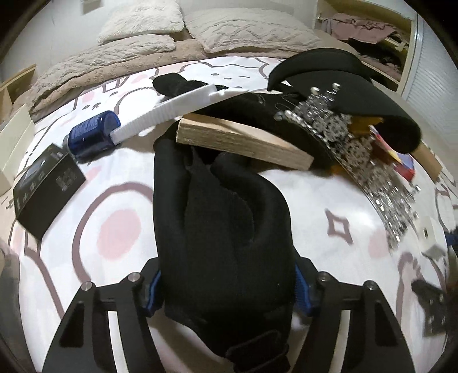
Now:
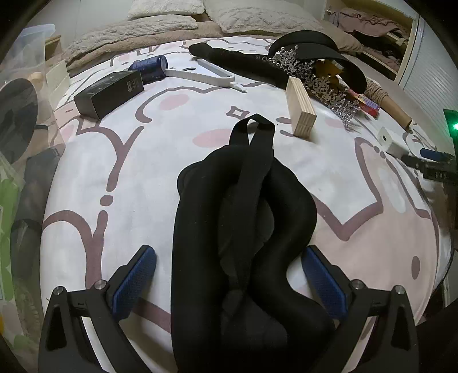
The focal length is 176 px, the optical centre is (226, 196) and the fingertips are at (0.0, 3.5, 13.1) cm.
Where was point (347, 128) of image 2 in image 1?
[391, 246]
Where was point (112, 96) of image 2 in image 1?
[41, 207]
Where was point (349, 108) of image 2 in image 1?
[398, 205]
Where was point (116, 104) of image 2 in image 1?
[52, 215]
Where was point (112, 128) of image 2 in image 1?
[51, 273]
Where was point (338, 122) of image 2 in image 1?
[381, 240]
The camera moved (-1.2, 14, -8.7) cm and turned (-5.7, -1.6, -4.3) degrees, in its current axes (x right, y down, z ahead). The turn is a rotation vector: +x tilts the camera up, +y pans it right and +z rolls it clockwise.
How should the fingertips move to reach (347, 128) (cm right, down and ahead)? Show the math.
In image 1: (391, 246)
Lens distortion: too large to triangulate
Estimated depth ≈ 19.2 cm
Right of the camera ≈ 17.0 cm
Down from the camera ≈ -9.5 cm
From the fingertips = (right, down, depth) − fingertips = (17.0, -9.5, 19.2) − (0.0, 3.5, 13.1) = (17.0, -13.0, 6.1) cm
Between the fingers? no
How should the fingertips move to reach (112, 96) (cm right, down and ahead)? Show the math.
In image 1: (41, 207)
Lens distortion: too large to triangulate
Estimated depth ≈ 19.6 cm
Right of the camera ≈ -17.8 cm
Down from the camera ≈ -15.3 cm
From the fingertips = (right, down, depth) − fingertips = (-17.8, -15.3, 19.6) − (0.0, 3.5, 13.1) = (-17.8, -18.8, 6.5) cm
Between the fingers? no
